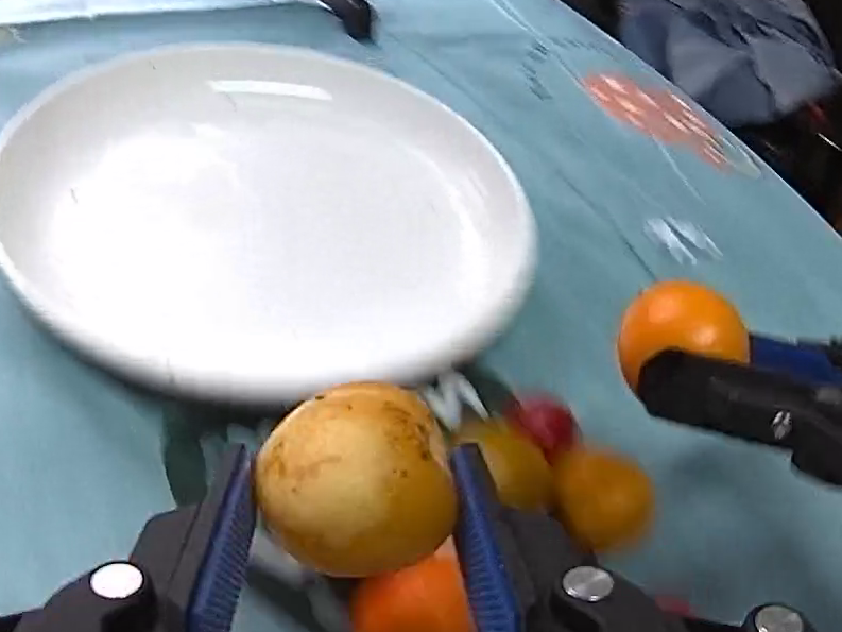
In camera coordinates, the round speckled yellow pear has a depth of 104 mm.
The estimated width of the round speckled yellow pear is 33 mm.
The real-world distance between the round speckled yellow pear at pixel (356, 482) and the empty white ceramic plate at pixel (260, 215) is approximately 224 mm.
